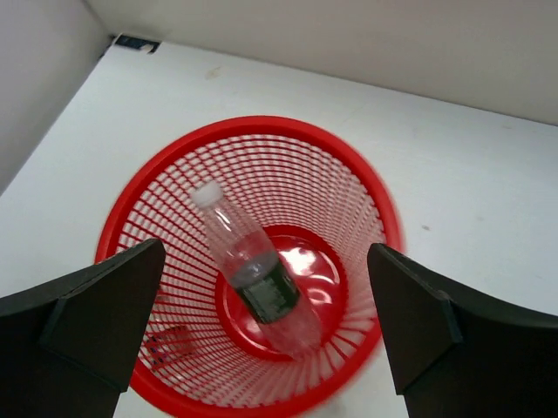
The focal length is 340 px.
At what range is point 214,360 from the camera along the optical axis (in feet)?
1.23

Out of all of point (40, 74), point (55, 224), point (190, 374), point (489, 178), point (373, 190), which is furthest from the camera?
point (40, 74)

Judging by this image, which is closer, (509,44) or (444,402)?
(444,402)

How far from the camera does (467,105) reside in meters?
0.54

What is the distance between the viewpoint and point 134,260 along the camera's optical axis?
4.79 inches

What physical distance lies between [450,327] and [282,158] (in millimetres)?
291

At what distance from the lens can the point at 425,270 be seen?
0.356 feet

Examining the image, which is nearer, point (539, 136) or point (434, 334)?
point (434, 334)

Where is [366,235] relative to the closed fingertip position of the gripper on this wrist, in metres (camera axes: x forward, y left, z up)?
(0.168, -0.088, -0.003)

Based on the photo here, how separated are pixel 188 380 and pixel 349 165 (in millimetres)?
240

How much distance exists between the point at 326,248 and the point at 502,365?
0.40 m

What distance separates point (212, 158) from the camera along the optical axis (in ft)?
1.16

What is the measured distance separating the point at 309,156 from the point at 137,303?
0.24m

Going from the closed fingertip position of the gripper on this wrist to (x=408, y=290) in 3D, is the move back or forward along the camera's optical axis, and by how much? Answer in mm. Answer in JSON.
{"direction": "back", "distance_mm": 45}

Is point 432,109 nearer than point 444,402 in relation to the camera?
No

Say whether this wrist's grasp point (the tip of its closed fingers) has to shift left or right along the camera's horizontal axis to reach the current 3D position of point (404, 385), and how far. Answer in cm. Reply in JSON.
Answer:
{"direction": "right", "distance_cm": 4.6}

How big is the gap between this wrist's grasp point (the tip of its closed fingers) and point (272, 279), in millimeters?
206

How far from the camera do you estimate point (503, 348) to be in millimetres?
60

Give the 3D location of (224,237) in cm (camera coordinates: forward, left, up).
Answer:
(35.6, 5.7, -2.4)

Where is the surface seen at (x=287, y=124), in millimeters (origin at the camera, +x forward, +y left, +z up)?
(314, -7, 82)

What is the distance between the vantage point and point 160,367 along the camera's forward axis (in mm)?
301

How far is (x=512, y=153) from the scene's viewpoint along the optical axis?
1.617ft

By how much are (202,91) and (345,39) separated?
0.28 meters

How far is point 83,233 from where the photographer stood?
570 millimetres

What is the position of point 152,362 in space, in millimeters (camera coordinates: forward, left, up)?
(302, 113, -133)

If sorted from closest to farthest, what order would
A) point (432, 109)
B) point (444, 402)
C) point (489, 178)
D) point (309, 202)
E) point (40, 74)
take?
point (444, 402) < point (309, 202) < point (489, 178) < point (432, 109) < point (40, 74)

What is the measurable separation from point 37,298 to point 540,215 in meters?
0.55
